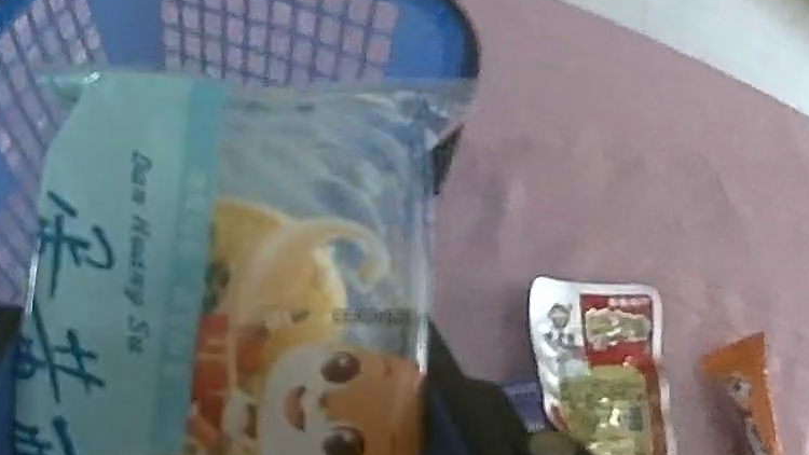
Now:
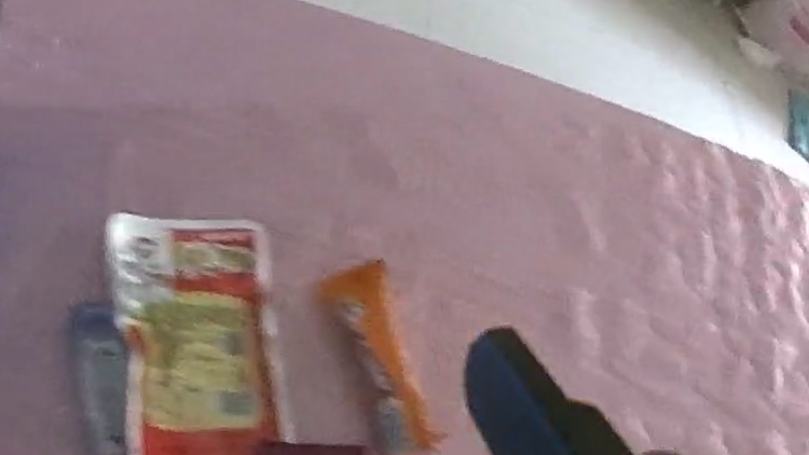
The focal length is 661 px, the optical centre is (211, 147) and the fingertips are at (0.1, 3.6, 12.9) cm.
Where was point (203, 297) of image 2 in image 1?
[610, 370]
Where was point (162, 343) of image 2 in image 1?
[577, 422]
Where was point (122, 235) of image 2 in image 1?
[541, 303]
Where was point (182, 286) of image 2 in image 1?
[593, 358]
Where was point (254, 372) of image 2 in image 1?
[651, 448]
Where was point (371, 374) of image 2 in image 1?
[753, 451]
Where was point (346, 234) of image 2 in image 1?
[718, 299]
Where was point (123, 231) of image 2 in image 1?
[542, 298]
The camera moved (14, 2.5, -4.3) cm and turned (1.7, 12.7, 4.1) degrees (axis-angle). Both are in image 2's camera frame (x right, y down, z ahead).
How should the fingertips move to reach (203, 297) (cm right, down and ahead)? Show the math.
Match in image 1: (610, 370)
Lens distortion: too large to triangulate
Estimated depth ≈ 33.5 cm
Right of the camera = (x - centre x) × depth / focal length = (203 - 211) × 33.5 / 661 = -0.4 cm
Down from the camera = (y - centre y) × depth / focal length = (297 - 147) × 33.5 / 661 = 7.6 cm
From the fingertips = (right, down, depth) - fingertips = (-0.4, 7.6, 33.5) - (0.1, 3.6, 12.9) = (-0.5, 4.0, 20.6) cm
Between the fingers? no
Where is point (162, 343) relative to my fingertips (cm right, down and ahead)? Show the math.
Match in image 1: (577, 422)
Lens distortion: too large to triangulate
Estimated depth ≈ 31.2 cm
Right of the camera ≈ -2.4 cm
Down from the camera ≈ 9.5 cm
From the fingertips = (right, down, depth) - fingertips = (-2.4, 9.5, 31.2) - (0.1, 3.6, 12.9) = (-2.5, 5.9, 18.3) cm
Between the fingers? no
